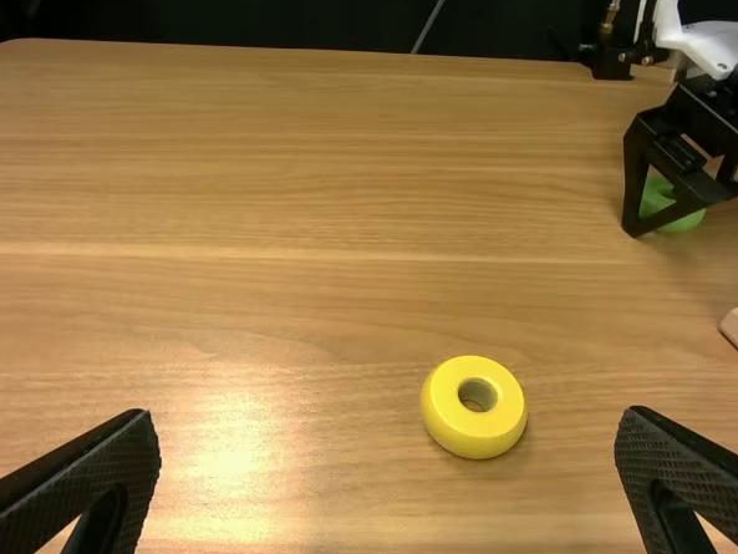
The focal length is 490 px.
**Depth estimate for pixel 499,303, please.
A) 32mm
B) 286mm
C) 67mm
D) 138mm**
B)

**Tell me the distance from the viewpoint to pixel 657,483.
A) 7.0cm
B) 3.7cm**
A)

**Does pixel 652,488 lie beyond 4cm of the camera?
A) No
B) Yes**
B)

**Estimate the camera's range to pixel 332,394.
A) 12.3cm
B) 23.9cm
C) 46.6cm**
B)

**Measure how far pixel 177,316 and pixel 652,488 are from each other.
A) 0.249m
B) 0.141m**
A)

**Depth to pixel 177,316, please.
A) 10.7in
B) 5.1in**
A)

